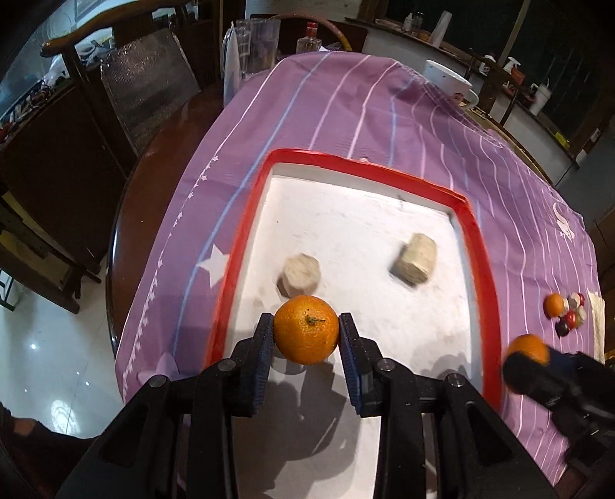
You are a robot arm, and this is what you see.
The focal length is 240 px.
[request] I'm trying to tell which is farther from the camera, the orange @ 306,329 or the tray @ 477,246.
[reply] tray
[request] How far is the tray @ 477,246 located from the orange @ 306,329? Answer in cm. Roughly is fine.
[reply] 18
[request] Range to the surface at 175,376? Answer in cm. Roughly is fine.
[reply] 14
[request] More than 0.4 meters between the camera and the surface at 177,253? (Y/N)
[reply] N
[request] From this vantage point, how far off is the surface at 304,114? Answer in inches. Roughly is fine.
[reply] 9
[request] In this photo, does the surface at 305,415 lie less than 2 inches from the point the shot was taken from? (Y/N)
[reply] N
